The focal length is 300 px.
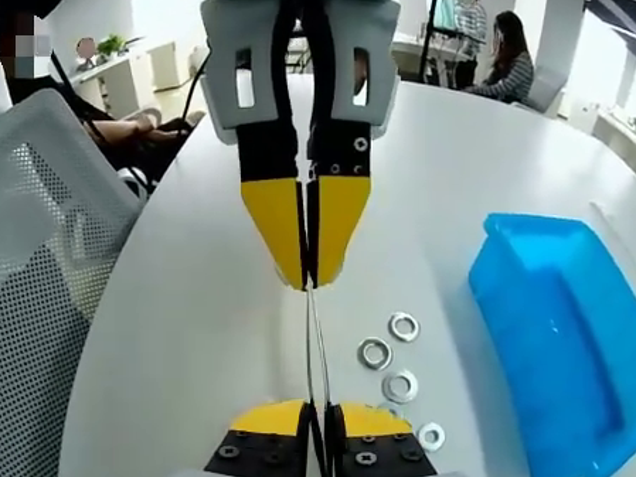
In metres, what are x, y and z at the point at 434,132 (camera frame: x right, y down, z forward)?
(0.164, -0.156, 0.389)

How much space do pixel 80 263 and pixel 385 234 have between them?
0.245 meters

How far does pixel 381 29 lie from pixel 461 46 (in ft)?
7.315

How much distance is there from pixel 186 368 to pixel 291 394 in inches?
2.36

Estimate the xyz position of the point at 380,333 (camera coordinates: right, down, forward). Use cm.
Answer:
(3.6, 5.4, 16.3)

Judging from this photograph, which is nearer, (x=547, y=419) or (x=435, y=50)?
(x=547, y=419)

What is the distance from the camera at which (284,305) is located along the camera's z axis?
6.92 inches

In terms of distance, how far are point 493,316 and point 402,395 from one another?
0.253 feet

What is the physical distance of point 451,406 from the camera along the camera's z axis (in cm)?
12.9

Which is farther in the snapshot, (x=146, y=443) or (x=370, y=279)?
(x=370, y=279)

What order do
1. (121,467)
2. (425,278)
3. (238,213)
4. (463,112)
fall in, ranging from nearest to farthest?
(121,467) < (425,278) < (238,213) < (463,112)

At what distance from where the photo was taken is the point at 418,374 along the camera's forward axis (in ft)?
0.473

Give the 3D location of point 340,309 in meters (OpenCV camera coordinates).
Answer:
(0.014, 0.042, 0.175)

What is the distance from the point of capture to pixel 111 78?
2.251 meters

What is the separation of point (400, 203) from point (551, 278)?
5.92 inches

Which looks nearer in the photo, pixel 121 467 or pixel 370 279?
pixel 121 467

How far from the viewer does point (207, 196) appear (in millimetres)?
256

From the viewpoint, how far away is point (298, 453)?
6.5 centimetres

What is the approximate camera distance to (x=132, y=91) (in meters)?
2.422

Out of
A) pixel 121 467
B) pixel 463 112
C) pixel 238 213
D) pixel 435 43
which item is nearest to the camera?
pixel 121 467

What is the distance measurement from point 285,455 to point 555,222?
225 millimetres

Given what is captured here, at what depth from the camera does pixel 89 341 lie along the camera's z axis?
0.477 feet

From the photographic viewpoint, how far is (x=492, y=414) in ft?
0.404
